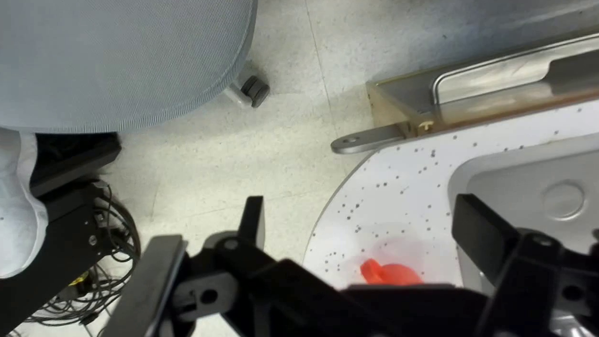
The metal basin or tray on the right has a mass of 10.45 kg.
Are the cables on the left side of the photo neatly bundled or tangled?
Tangled
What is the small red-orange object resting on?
The white speckled surface
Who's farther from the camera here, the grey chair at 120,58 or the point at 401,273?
grey chair
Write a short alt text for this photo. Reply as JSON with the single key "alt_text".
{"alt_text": "View past a black gripper of a white speckled surface with a red-orange object and a metal basin or tray, with a pale floor beyond."}
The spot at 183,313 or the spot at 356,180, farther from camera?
spot at 356,180
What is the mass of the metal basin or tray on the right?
Its mass is 10.45 kg.
